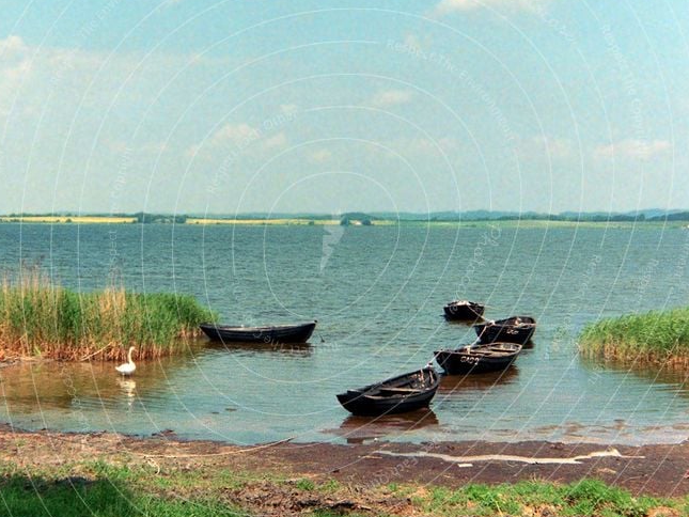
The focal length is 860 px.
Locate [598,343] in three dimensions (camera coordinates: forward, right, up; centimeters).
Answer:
(3106, 916, -306)

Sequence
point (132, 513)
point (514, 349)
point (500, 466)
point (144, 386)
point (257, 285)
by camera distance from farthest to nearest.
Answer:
point (257, 285)
point (514, 349)
point (144, 386)
point (500, 466)
point (132, 513)

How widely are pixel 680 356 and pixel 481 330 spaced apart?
9565mm

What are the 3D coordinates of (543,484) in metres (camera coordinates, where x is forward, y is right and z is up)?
(13.56, 3.13, -3.57)

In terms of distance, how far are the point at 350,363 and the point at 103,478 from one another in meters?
18.3

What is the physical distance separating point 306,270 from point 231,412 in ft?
177

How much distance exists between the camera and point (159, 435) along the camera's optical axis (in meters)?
19.0

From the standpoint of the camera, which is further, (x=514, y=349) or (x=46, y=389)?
(x=514, y=349)

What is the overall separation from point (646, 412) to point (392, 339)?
16.5 meters

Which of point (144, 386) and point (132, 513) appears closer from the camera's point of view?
point (132, 513)

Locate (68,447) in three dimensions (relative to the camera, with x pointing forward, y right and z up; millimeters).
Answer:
(16247, -5253, -3594)

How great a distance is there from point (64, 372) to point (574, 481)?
55.6ft

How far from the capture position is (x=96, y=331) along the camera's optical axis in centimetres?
2793

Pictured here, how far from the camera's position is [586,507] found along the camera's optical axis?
12070 mm

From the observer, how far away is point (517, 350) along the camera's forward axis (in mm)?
29680

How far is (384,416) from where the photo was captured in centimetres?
2184

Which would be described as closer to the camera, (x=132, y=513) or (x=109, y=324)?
(x=132, y=513)

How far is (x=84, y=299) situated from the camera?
2817cm

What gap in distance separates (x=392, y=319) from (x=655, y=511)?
1282 inches

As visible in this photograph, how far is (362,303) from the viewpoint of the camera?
5233 centimetres

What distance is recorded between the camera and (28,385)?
77.6ft

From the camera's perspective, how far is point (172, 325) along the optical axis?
31.3 m

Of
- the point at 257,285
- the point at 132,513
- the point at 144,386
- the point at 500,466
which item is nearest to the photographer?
the point at 132,513
